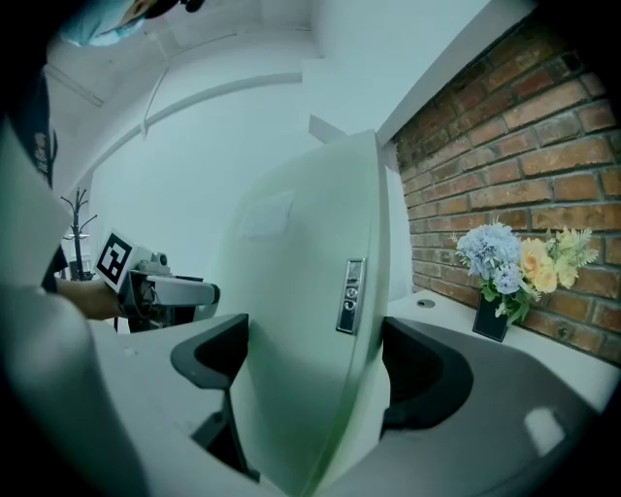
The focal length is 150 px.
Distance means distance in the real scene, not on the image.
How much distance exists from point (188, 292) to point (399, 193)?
74.7cm

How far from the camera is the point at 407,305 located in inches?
17.52

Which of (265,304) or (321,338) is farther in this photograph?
(265,304)

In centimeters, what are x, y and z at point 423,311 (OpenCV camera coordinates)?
(35.2, 21.1, 38.3)

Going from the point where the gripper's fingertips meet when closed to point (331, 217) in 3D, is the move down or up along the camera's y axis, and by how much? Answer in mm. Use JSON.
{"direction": "up", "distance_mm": 73}

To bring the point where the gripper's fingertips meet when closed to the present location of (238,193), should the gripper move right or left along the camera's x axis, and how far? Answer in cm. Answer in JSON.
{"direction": "left", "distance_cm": 36.7}

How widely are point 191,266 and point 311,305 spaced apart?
0.854 m

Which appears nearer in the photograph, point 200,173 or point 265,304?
point 265,304

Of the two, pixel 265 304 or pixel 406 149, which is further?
pixel 406 149

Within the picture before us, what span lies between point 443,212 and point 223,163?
39.46 inches

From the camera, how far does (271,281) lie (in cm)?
11.3

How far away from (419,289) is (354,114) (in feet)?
2.729

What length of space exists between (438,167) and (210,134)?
112.5 cm

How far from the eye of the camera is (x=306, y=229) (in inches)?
4.47

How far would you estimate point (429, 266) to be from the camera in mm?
489

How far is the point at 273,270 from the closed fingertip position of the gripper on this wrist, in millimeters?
43

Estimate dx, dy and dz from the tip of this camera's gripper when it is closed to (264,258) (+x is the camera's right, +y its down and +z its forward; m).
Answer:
(-0.036, -0.042, 0.018)

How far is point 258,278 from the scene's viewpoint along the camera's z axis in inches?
4.75

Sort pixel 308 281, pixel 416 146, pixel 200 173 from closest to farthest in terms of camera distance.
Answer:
pixel 308 281 < pixel 416 146 < pixel 200 173

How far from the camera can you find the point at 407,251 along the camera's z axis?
59.5 cm

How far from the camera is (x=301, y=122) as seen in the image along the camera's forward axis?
2.208 ft

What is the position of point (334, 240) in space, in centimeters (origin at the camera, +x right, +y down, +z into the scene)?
(1.4, -0.4, 10.0)

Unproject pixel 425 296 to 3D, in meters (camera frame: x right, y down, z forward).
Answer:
(0.423, 0.193, 0.461)

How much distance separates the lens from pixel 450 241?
38.3 centimetres

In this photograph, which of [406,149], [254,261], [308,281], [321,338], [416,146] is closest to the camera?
[321,338]

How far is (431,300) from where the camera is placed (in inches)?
16.68

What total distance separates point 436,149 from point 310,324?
0.622m
